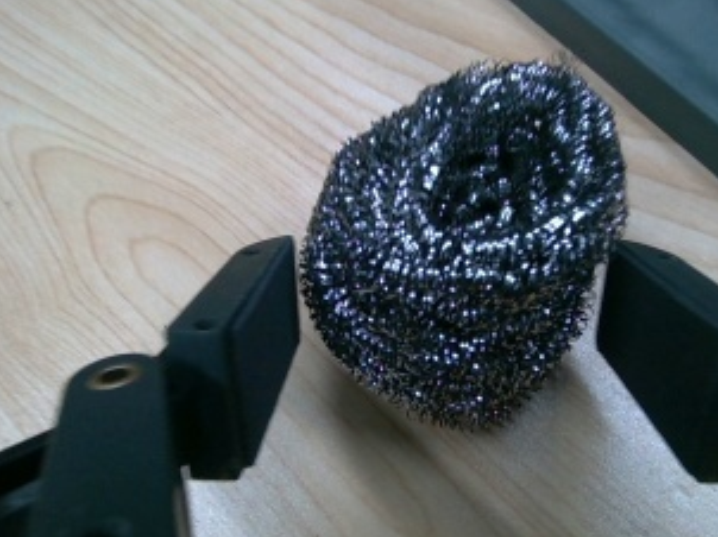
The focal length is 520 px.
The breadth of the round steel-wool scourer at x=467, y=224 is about 44 millimeters.
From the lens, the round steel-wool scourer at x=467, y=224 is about 74 millimeters away.
